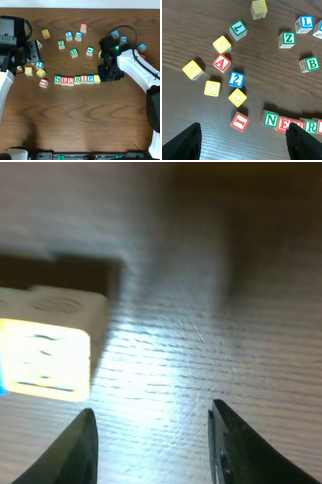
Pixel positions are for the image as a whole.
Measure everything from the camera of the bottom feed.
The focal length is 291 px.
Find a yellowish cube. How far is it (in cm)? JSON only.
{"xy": [45, 359], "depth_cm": 9.7}
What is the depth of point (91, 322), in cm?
10.0
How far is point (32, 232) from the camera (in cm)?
11.0
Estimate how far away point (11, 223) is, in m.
0.11
